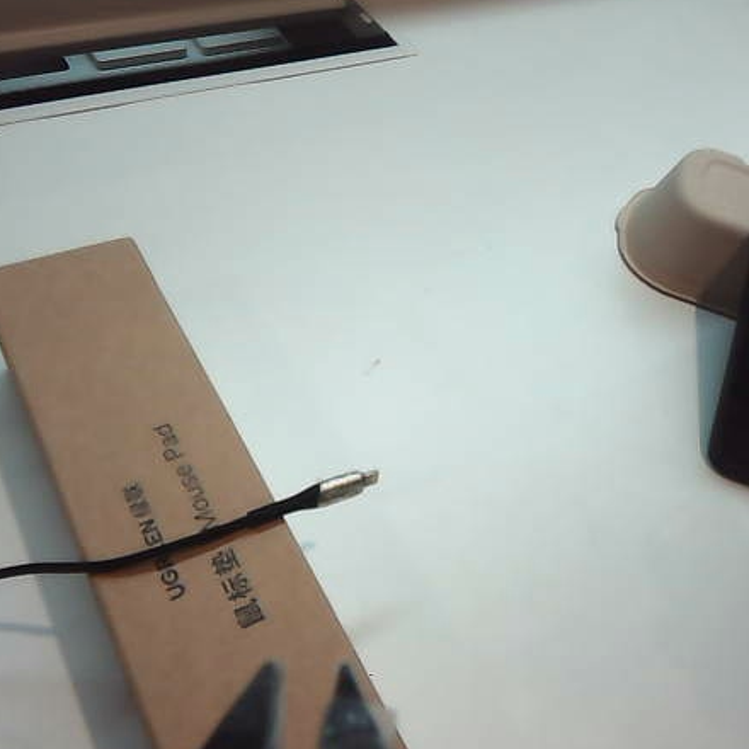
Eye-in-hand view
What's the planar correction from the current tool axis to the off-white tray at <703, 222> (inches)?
The sideways and vertical offset from the gripper's axis to the off-white tray at <703, 222> is 7.7in right and 2.3in down.

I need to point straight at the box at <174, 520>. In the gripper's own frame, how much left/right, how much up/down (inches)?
The sideways and vertical offset from the gripper's axis to the box at <174, 520> is 2.5in left and 3.6in down.

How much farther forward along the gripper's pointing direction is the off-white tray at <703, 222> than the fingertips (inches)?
The fingertips would draw level with the off-white tray at <703, 222> after a forward move of 15.2in.

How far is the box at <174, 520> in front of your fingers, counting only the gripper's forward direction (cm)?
The along-axis distance from the fingertips to the box at <174, 520> works out to 14.5cm.

